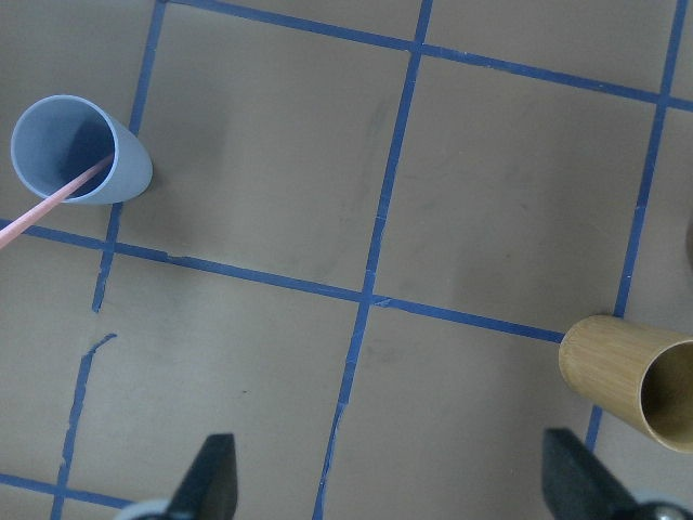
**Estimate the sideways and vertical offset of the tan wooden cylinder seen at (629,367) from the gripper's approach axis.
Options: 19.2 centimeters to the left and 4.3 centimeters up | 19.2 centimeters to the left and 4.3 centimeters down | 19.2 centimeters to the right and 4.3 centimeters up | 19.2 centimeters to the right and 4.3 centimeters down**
19.2 centimeters to the right and 4.3 centimeters down

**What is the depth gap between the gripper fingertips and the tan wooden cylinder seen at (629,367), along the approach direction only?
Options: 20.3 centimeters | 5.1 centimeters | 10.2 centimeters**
20.3 centimeters

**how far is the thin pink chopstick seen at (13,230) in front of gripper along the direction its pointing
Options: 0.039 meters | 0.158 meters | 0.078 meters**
0.158 meters

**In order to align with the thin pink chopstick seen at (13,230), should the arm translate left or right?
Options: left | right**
left

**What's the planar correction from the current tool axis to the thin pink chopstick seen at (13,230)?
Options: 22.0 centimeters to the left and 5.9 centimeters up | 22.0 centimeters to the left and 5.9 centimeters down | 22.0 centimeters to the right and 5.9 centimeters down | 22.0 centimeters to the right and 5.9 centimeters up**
22.0 centimeters to the left and 5.9 centimeters up

